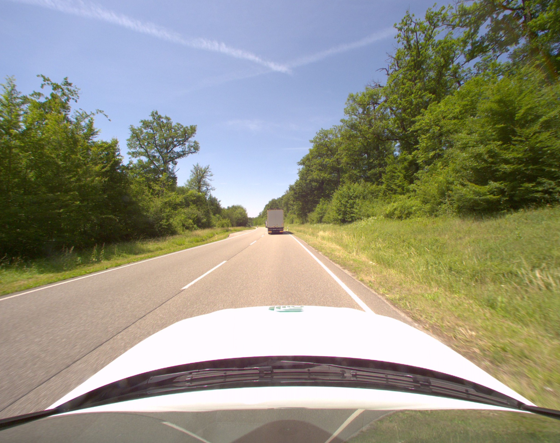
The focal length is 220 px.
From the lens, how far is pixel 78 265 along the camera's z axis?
985 centimetres

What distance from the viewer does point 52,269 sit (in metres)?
8.94

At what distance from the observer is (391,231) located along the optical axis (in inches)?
543

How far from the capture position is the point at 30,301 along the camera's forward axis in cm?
467

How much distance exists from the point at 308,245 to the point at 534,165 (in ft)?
37.2

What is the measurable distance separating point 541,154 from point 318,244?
1097 cm

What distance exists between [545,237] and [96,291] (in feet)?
37.8

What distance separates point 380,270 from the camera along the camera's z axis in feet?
23.4

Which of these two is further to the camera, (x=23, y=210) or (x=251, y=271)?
(x=23, y=210)

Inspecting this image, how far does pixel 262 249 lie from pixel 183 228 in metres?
28.5

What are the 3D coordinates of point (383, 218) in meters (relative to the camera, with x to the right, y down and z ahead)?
(8.88, -0.27, 18.53)

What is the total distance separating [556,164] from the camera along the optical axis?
25.2 feet

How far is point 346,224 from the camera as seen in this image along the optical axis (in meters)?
25.2

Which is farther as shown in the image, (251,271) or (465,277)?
(251,271)

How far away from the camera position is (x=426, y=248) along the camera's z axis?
350 inches

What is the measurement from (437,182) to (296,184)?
5633cm

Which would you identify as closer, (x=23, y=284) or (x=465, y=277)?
(x=465, y=277)

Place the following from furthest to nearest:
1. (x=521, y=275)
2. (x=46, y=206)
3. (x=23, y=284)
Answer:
(x=46, y=206)
(x=23, y=284)
(x=521, y=275)

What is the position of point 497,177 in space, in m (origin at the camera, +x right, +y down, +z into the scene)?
(9.86, -1.95, 9.70)

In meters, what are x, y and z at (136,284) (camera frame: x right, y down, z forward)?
(-3.82, 1.65, 5.83)

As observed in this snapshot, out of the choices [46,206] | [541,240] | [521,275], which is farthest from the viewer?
[46,206]

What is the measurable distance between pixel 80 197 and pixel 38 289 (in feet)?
42.2

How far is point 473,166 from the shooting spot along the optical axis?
9684 mm
